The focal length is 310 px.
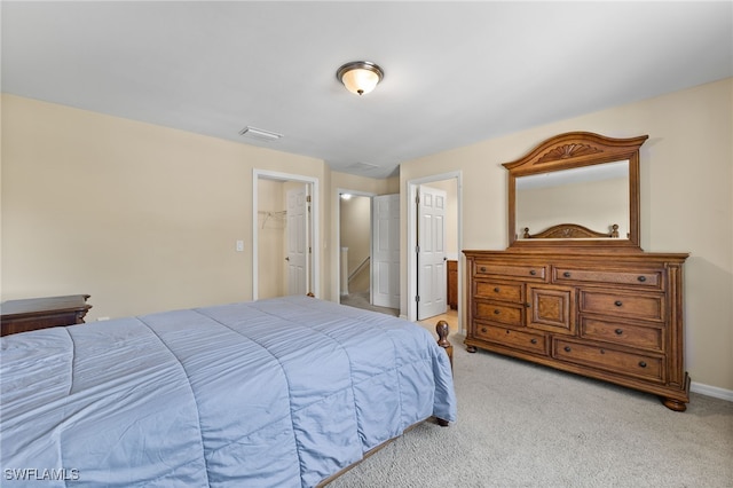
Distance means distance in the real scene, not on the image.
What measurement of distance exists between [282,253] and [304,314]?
148 inches

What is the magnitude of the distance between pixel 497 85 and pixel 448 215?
11.2 ft

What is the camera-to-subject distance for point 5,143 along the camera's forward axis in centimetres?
244

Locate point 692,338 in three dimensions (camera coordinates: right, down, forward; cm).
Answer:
(256, 74, 241)

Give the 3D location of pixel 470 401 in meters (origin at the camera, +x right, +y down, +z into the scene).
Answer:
(0.77, 1.17, 2.28)

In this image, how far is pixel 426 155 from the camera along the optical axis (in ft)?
13.9

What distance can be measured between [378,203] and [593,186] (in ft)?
11.2

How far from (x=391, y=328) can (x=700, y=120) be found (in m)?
2.89

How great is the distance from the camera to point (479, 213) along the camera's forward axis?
3.71 m

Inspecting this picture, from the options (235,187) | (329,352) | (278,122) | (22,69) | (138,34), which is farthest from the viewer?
(235,187)

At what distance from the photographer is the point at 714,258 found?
232 cm

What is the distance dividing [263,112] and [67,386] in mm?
2463

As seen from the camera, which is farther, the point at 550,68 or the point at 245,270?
the point at 245,270

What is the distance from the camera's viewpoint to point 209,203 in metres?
3.47

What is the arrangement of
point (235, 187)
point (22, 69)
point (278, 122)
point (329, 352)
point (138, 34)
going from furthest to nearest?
point (235, 187), point (278, 122), point (22, 69), point (138, 34), point (329, 352)

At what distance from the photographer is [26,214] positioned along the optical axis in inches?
98.9

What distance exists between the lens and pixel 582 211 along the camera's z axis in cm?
292

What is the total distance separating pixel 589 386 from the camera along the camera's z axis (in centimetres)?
251

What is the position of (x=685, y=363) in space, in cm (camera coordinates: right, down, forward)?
(253, 95, 244)

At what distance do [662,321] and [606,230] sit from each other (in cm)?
86

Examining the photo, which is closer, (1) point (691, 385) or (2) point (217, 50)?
(2) point (217, 50)

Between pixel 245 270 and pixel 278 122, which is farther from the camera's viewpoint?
pixel 245 270

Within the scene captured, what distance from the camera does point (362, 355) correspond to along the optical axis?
1521mm
